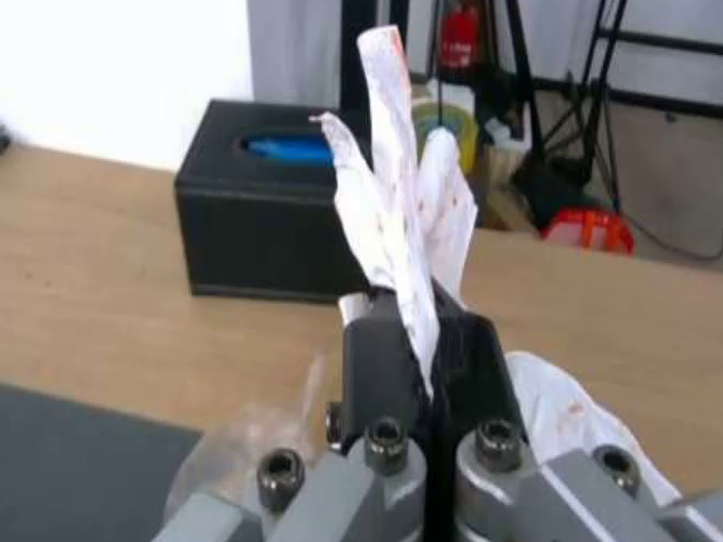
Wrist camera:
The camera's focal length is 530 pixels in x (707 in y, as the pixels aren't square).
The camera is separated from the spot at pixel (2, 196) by 58.8 cm.
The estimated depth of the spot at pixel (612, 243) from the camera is 142.6 cm.
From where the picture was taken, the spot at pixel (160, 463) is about 38.8 cm away.
